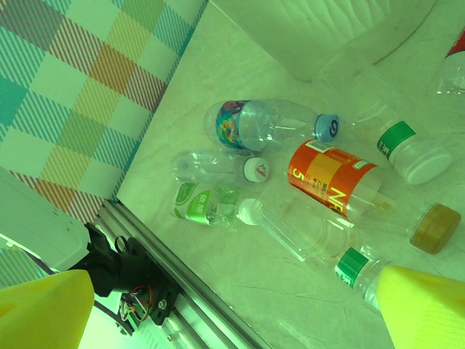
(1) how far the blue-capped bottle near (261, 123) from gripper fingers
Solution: 29.9 centimetres
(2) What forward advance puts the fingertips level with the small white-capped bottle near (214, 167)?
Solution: 30.9 centimetres
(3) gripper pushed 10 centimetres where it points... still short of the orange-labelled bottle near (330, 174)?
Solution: Yes
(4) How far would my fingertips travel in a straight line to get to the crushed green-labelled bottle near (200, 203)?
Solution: 30.2 centimetres
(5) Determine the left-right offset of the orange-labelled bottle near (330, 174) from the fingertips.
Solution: 9.4 centimetres to the right
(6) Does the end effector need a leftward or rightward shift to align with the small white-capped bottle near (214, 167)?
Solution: Left
